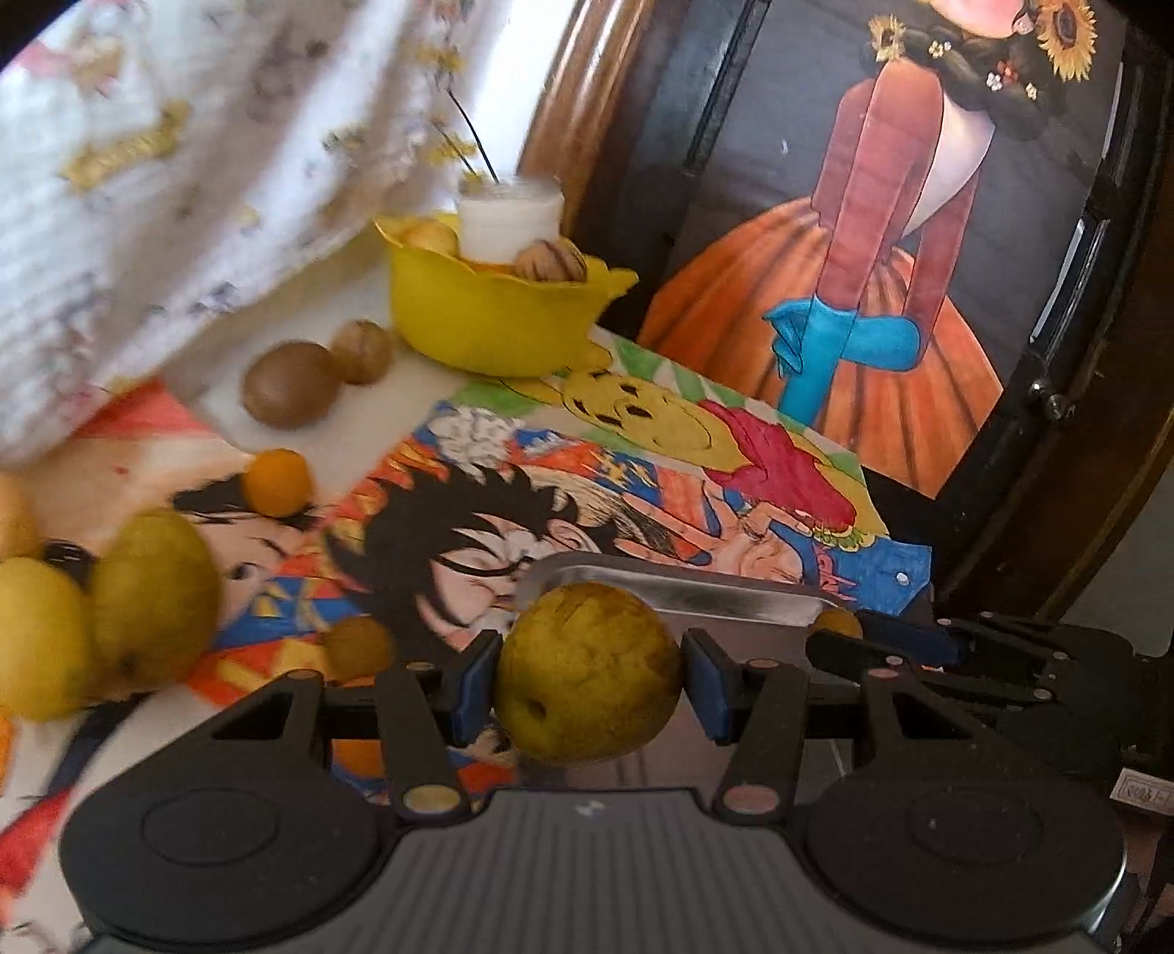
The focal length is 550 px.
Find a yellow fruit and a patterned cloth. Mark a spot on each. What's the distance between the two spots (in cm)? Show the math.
Yellow fruit: pixel (588, 671), depth ≈ 12.2 cm
Patterned cloth: pixel (193, 150), depth ≈ 15.8 cm
Difference in the image plane ≈ 27.3 cm
Depth difference = 15.8 - 12.2 = 3.6 cm
Distance = √(difference in the image plane² + depth difference²) = √(27.3² + 3.6²) = 27.5 cm
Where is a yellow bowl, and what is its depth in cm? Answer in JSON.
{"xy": [486, 323], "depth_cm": 36.0}
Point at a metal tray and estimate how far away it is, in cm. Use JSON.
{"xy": [752, 617], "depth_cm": 28.2}
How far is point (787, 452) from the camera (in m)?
0.500
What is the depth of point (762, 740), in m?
0.074
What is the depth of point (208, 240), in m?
0.214
